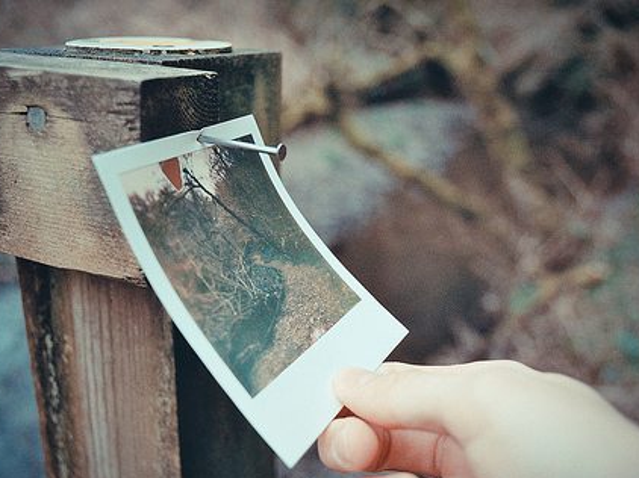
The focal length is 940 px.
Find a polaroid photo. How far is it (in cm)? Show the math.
Pixel: (247, 279)
Edges: (150, 142), (338, 409)
Apparent span = sqrt((338 - 150)**2 + (409 - 142)**2) = 327 px
True span ~ 9.8 cm
Distance from the camera = focal length * true span / apparent span = 940 * 9.8 / 327 = 28.2 cm
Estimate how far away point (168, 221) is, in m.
0.270
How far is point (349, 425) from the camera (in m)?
0.298
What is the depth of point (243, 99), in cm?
33.0
